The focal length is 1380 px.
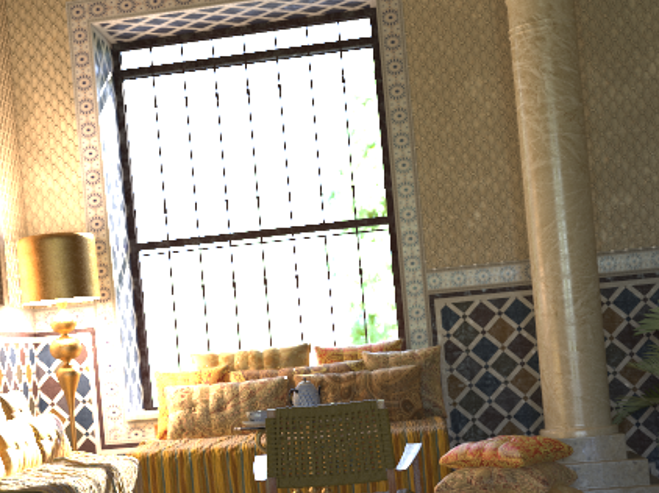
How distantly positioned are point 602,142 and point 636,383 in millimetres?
2267

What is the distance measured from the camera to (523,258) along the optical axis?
13456 millimetres

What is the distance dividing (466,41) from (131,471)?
209 inches

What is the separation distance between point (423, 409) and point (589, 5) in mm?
4092

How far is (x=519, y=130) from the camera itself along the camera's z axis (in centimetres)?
1287

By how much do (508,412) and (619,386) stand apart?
104cm

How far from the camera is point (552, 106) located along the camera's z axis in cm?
1261

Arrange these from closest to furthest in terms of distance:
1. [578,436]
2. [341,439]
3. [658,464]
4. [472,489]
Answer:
[341,439] < [472,489] < [578,436] < [658,464]

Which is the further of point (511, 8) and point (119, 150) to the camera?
point (119, 150)

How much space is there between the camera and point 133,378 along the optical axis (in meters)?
14.1

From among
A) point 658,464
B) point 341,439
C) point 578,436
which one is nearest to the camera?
point 341,439

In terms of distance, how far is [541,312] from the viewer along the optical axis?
1262cm

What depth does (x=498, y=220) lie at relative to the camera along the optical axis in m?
13.5

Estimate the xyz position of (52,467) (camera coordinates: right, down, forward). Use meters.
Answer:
(-2.13, 1.70, 10.45)

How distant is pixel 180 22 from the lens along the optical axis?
14317 millimetres

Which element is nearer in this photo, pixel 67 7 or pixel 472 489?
pixel 472 489

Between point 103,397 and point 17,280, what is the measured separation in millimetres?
1456

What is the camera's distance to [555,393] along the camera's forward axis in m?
12.5

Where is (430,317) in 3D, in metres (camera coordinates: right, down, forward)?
(0.95, 0.69, 13.46)

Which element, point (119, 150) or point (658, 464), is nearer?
point (658, 464)

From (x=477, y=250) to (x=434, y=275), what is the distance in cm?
46

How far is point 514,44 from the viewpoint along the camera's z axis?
12855mm

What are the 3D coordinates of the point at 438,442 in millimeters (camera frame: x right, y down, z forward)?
(933, 1697, 12065)
